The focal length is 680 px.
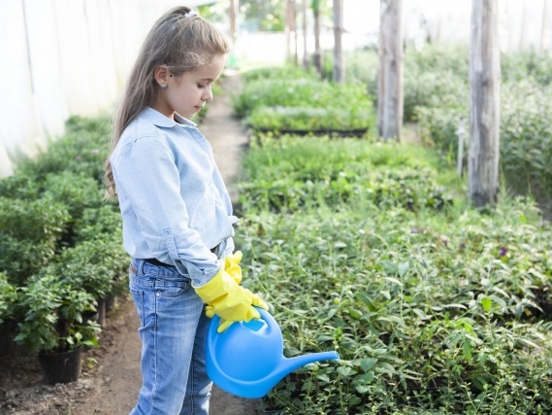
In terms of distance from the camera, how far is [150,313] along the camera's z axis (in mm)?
2003

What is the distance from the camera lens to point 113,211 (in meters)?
4.61

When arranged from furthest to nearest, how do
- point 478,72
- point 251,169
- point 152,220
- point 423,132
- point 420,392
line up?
point 423,132, point 251,169, point 478,72, point 420,392, point 152,220

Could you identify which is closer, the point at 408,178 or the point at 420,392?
the point at 420,392

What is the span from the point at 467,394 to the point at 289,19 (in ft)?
79.3

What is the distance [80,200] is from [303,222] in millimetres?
1488

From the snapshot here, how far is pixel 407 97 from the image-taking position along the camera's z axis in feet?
36.6

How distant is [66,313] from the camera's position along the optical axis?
302 cm

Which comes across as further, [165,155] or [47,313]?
[47,313]

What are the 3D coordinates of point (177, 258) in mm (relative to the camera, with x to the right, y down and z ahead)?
(-273, 139, 1871)

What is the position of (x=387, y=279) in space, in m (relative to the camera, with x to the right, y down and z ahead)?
(0.47, 0.30, 2.88)

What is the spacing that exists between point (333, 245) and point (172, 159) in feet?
6.09

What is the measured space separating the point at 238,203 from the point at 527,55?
9.07m

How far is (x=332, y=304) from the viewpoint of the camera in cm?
300

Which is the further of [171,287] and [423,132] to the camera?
[423,132]

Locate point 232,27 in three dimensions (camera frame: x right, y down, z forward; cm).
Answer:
(-202, -831, 3140)

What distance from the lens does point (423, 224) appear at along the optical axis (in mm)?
4339

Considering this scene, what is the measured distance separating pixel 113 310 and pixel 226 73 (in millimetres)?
20875

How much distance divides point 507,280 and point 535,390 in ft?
3.44

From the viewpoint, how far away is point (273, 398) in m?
2.64

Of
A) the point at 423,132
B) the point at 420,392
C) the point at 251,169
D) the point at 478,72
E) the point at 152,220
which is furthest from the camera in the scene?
the point at 423,132

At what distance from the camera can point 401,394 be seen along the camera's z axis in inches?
99.3

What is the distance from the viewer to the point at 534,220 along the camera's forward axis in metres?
4.93
